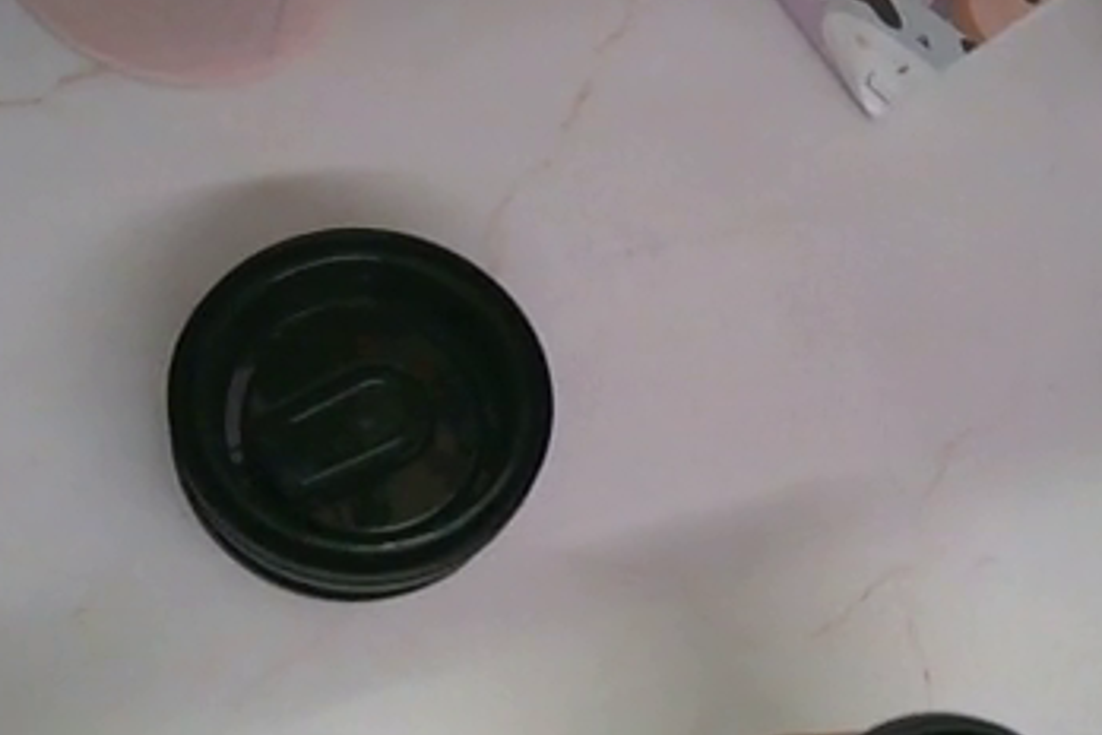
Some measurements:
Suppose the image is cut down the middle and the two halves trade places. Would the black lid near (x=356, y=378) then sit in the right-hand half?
yes
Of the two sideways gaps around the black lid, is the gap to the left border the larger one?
no
